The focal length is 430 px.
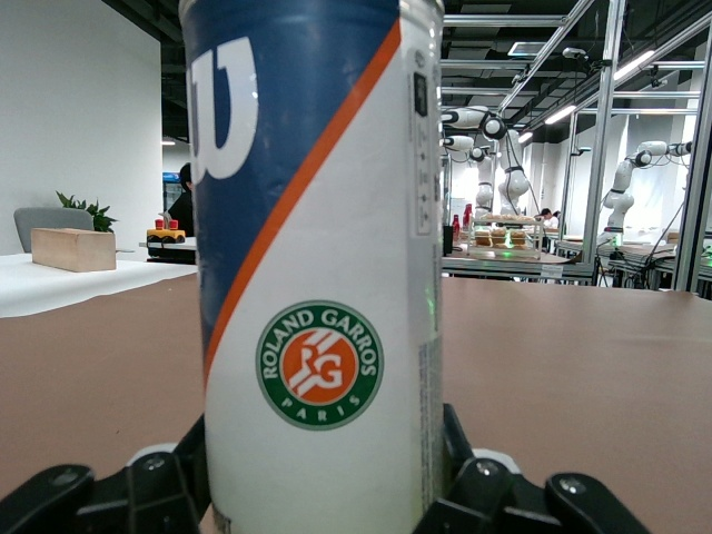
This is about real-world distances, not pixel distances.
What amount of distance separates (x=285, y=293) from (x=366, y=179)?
0.030 metres

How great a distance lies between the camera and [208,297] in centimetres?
10.3

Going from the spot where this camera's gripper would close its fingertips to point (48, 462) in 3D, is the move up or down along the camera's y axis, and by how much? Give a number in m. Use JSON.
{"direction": "down", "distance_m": 0.054}

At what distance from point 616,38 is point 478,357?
170.0cm

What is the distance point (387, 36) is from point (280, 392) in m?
0.080

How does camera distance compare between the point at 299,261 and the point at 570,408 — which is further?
the point at 570,408

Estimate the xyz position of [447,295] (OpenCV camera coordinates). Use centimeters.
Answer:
(18.4, 4.9, 89.8)

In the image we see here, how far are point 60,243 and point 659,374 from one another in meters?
1.246

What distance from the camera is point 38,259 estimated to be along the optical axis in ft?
3.753

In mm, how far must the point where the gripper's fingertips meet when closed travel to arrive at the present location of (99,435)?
219

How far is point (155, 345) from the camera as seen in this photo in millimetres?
495

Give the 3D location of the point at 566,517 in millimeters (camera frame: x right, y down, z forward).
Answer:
(48, 57, 98)

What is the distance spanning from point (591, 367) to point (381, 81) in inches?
19.11

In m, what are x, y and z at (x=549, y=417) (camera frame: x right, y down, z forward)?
(0.154, 0.119, 0.349)

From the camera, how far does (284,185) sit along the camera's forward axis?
0.091 m

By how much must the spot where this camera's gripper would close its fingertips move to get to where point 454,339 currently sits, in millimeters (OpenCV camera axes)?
(136, 28, 406)

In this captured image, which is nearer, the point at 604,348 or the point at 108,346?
the point at 108,346

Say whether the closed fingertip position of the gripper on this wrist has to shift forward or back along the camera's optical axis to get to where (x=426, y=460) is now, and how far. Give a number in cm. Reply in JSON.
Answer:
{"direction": "back", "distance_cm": 5.7}

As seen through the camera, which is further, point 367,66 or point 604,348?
point 604,348

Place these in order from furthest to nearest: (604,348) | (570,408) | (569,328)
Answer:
(569,328) → (604,348) → (570,408)

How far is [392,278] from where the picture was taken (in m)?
0.096

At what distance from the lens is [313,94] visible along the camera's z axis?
0.288 ft

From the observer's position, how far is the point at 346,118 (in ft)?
0.292

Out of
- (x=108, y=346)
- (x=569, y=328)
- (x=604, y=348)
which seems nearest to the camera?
(x=108, y=346)

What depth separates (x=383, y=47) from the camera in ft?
0.296

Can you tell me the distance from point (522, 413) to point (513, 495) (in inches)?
11.07

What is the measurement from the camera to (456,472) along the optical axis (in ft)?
0.402
